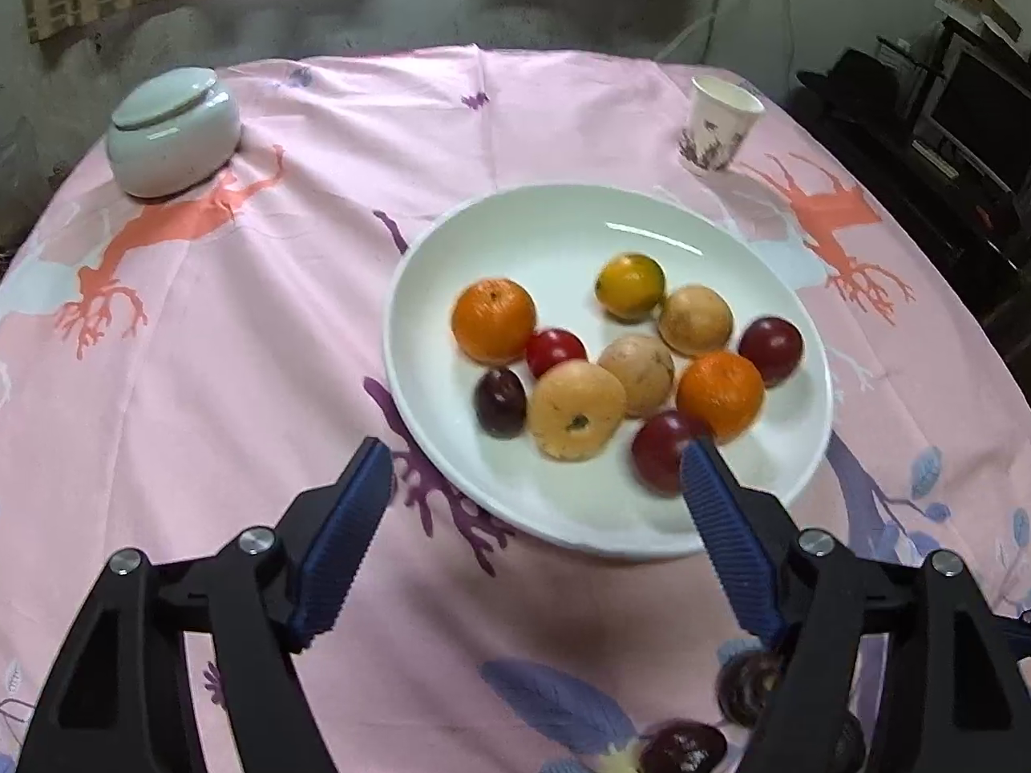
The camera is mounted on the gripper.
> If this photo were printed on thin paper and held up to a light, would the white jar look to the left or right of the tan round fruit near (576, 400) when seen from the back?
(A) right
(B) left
A
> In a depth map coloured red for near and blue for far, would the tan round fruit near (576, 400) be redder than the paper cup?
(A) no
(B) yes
B
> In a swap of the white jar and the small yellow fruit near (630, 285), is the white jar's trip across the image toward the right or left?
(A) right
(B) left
A
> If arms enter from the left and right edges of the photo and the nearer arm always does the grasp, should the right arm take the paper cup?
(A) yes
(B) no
A
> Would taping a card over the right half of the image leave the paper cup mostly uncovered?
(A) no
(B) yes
A
